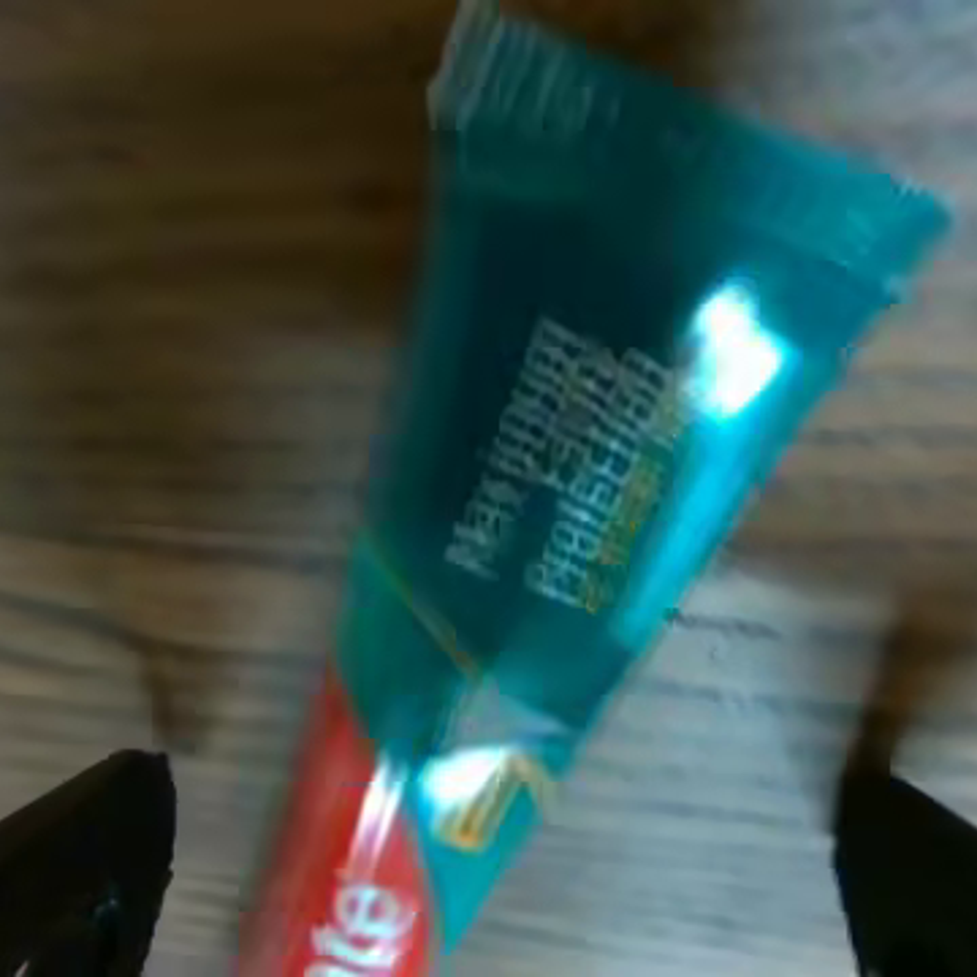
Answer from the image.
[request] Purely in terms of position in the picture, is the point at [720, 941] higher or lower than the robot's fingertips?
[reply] Lower.
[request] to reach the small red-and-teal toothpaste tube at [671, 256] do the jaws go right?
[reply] Yep.
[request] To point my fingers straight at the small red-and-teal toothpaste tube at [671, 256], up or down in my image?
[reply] Up.
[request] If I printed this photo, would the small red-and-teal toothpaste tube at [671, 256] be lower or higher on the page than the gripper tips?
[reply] Higher.
